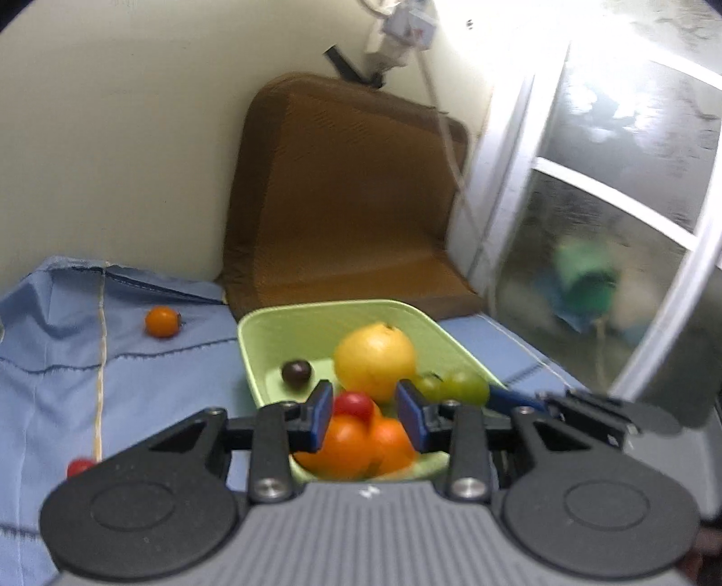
Please determine how far apart the big yellow fruit at (374, 360) and the brown cushion at (342, 193) are.
About 0.248 meters.

Say how far the light green tray at (253, 325) is from the dark tomato at (296, 373).
About 0.050 meters.

Which one is more distant from the lens: the surface at (541, 153) or the surface at (128, 230)?
The surface at (541, 153).

How far off is the big yellow fruit at (374, 360) from whoever took this picture?
About 0.233 meters.

Is the brown cushion at (342, 193) more in the foreground than the dark tomato at (296, 373)?
No.

Is the green tomato at (467, 385) at less than 0.3 meters from the camera?
Yes.

